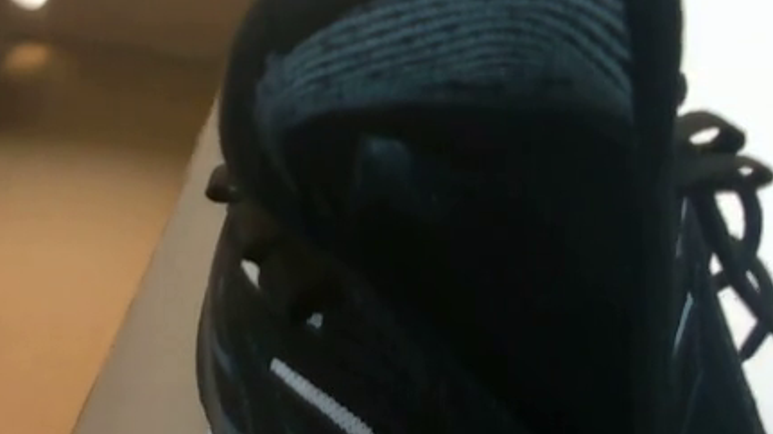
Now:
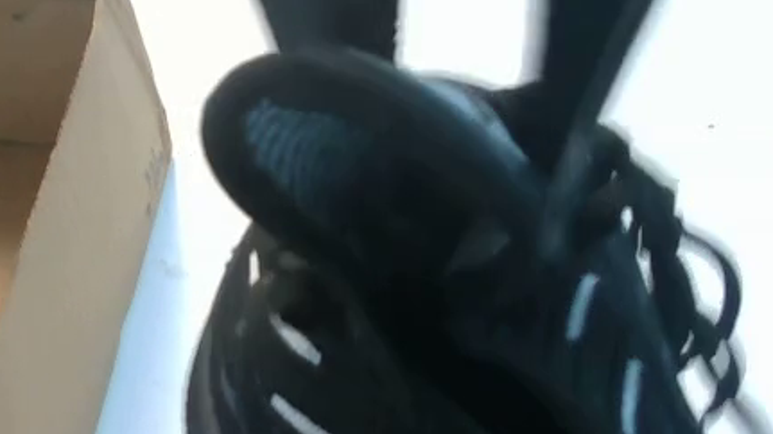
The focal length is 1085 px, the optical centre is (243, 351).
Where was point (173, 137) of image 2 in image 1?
hidden
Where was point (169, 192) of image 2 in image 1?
hidden
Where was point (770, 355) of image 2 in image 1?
out of view
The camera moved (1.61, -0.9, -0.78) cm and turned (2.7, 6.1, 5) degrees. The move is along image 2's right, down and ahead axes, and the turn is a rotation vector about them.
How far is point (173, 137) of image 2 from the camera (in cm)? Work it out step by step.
Match in image 1: hidden, so can't triangulate
Depth ≈ 56.8 cm
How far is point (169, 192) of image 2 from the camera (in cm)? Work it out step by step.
Match in image 1: hidden, so can't triangulate
Depth ≈ 55.0 cm
